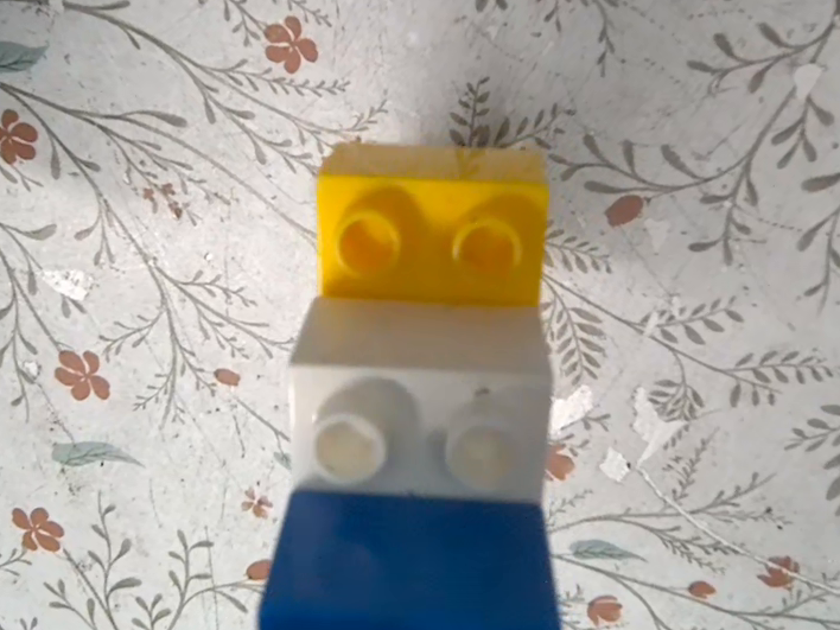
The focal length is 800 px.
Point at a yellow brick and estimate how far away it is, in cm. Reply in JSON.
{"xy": [433, 217], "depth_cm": 11.9}
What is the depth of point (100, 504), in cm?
27.5
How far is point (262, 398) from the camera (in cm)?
25.5
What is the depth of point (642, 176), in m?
0.221
